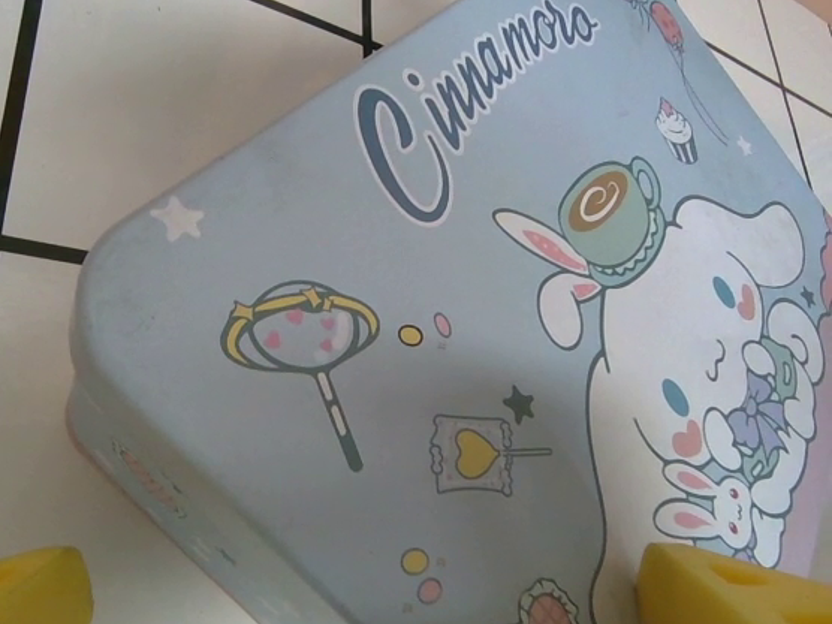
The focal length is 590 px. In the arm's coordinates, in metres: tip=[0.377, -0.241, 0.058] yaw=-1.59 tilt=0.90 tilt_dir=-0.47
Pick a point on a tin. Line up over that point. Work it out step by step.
Tin: pixel (398, 373)
Going straight down, the gripper lands at: (359, 576)
Error right in the picture ≈ -0.005 m (measured in the arm's xy plane; from this camera angle, the point appears right of the landing spot)
Error up in the picture ≈ 0.028 m
Picture right, in the arm's axes = (cos(yaw), sin(yaw)) = (cos(-1.59), sin(-1.59)) = (-0.019, -1.000)
Picture up, in the arm's axes = (-sin(yaw), cos(yaw)) = (1.000, -0.019)
Move = error right × picture right + error up × picture up = -0.005 × (-0.019, -1.000) + 0.028 × (1.000, -0.019) = (0.028, 0.004) m
Target = tip + move = (0.377, -0.241) + (0.028, 0.004) = (0.405, -0.237) m
Length of the move = √(0.028² + 0.004²) = 0.028 m
Lined up already (within 0.02 m)? 0.028 ≥ 0.02, so no
